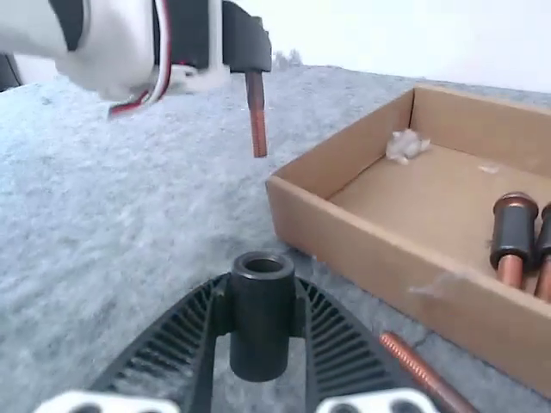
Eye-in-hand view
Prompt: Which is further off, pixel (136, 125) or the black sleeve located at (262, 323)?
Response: pixel (136, 125)

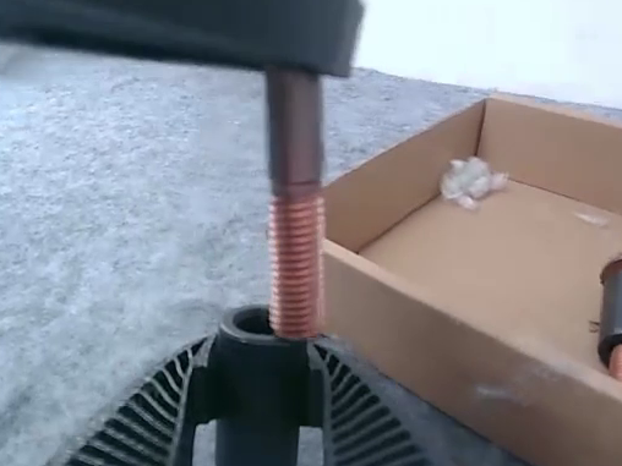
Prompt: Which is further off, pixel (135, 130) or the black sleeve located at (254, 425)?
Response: pixel (135, 130)

